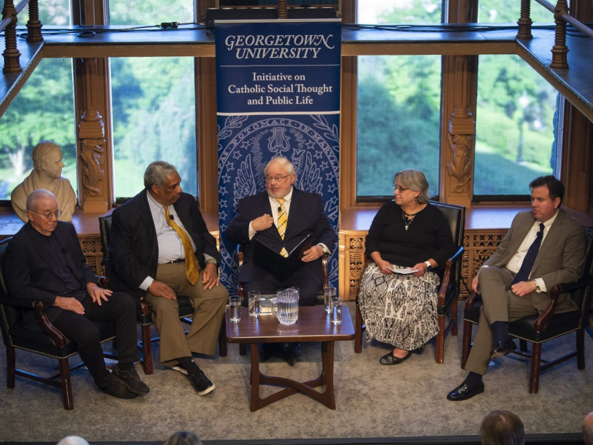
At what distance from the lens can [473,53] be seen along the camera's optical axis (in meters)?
6.65

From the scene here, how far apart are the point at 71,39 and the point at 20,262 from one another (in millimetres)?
2115

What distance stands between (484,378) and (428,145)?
8.73 feet

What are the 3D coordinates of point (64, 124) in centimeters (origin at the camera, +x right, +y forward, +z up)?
(-198, 756, 83)

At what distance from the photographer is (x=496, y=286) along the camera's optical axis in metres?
5.51

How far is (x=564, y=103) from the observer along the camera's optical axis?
7.53 metres

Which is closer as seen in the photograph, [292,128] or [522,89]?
[292,128]

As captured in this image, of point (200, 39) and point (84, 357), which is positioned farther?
point (200, 39)

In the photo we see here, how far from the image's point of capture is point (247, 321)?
17.2 ft

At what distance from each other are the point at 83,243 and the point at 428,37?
307 centimetres

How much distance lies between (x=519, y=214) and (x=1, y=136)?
439cm

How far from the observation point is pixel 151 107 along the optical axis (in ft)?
24.8

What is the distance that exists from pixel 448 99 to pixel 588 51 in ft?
4.47

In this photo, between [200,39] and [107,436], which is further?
[200,39]

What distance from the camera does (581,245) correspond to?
555 cm

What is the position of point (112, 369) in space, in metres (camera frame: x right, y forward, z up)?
(-1.19, 5.72, -0.94)

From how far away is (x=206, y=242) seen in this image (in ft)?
19.6

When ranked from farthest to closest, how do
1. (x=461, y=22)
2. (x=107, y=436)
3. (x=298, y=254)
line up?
(x=461, y=22), (x=298, y=254), (x=107, y=436)

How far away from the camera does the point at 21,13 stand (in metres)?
7.51

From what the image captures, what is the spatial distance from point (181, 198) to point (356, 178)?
2.22m

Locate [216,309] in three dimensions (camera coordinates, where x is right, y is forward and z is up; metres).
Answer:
(-0.52, 5.73, -0.56)

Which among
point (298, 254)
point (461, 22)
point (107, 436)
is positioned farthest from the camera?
point (461, 22)

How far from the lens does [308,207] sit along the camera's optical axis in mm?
6047
